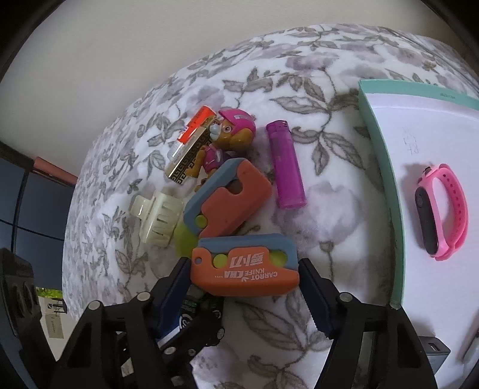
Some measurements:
the purple lighter how wide
0.019 meters
Which of the purple lighter or the floral blanket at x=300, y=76 is the shorter distance from the camera?
the purple lighter
